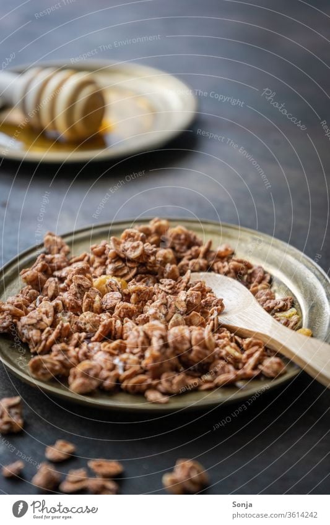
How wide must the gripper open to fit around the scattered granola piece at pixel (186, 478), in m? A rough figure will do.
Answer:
About 0.02 meters.
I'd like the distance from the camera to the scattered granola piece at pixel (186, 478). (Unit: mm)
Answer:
Approximately 484 millimeters.
